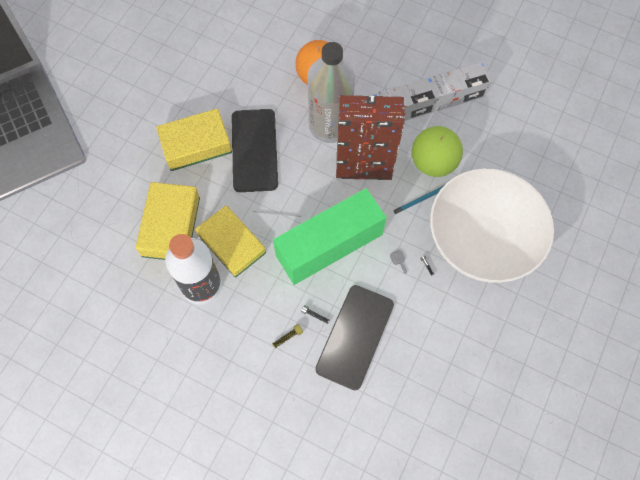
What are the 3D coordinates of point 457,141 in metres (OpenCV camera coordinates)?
(0.209, -0.150, 1.049)

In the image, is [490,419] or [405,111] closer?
[490,419]

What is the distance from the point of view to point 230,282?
40.70 inches

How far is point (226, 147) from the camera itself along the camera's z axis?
1.091 meters

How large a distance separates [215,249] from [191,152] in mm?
163

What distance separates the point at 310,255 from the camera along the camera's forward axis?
3.205 feet

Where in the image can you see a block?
[329, 236]

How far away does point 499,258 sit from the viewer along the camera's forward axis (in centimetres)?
104.4

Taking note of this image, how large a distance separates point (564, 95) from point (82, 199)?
31.67 inches

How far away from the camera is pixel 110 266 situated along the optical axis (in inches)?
41.04

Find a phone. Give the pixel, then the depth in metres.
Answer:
(354, 337), 0.995 metres

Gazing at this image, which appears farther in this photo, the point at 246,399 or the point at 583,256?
the point at 583,256

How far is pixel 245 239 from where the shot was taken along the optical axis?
1.033 m

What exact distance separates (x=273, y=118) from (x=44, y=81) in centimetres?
38.8

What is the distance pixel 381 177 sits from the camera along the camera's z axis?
3.569ft

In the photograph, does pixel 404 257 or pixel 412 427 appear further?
pixel 404 257

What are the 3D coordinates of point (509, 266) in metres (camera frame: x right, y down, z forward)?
(0.282, 0.039, 1.029)

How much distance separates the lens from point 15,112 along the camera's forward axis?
112.5 centimetres

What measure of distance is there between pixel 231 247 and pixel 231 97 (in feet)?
0.913
